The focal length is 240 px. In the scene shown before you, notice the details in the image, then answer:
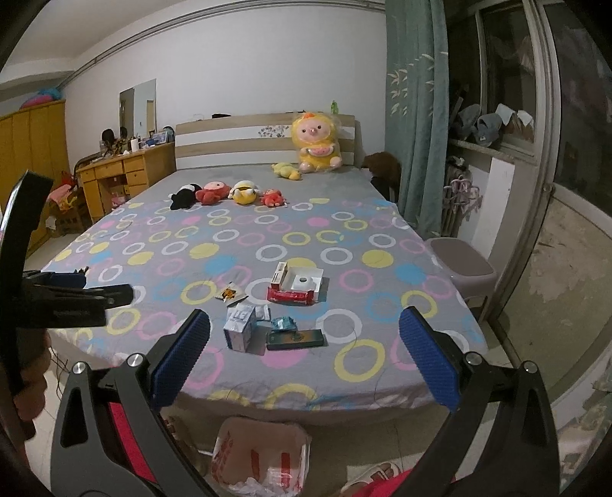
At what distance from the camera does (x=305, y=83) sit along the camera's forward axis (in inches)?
70.91

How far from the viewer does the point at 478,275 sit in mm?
669

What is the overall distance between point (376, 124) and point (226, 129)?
1418 mm

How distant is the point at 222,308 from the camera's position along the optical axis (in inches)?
21.89

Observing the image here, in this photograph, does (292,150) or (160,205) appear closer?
(160,205)

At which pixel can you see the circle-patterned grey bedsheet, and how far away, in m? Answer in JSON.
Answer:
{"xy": [172, 245], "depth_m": 0.830}

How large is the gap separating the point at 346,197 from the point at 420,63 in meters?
0.968

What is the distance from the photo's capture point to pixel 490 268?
0.696m

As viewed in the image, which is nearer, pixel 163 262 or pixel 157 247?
pixel 163 262

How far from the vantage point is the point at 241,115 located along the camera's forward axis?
6.221 ft

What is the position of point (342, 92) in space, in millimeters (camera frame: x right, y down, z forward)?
(329, -1410, 1822)

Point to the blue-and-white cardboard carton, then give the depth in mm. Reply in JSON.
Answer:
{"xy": [240, 328], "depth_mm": 422}

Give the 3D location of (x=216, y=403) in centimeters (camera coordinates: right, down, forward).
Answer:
(-17.7, 31.2, 36.4)

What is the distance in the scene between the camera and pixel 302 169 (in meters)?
1.789

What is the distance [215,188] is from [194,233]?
1.360ft

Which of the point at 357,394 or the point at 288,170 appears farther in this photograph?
the point at 288,170

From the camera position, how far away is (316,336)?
1.536 ft

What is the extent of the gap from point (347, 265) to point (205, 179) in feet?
4.887

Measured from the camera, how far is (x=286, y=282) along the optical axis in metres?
0.657
